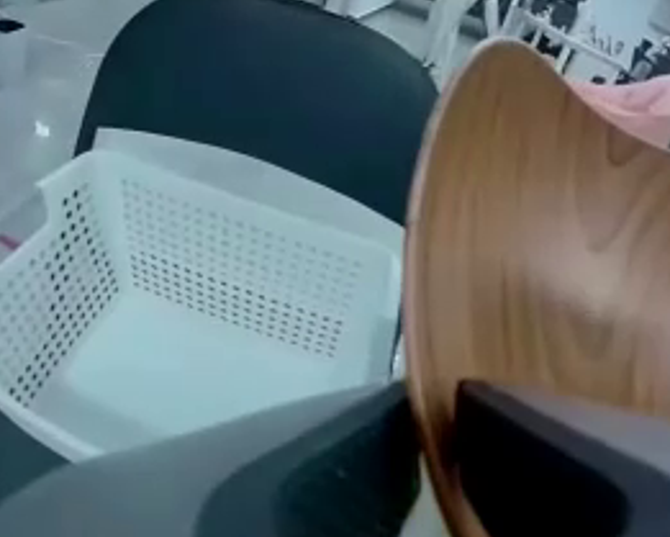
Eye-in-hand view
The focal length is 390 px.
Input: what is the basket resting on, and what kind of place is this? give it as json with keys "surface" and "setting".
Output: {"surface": "dark chair", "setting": "indoor room with a pale floor and some clutter in the background"}
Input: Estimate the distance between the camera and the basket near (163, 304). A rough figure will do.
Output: 52 centimeters
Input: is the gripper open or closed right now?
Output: it's closed on the thin edge of a wood-grain object.
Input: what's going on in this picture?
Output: a gripper is pinching the edge of a curved, wood-grain object next to an empty white plastic basket with holes in its sides, which is sitting on a dark chair.
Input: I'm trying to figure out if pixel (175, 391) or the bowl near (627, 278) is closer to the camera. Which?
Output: the bowl near (627, 278)
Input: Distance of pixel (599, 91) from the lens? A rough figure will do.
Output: 160 centimeters
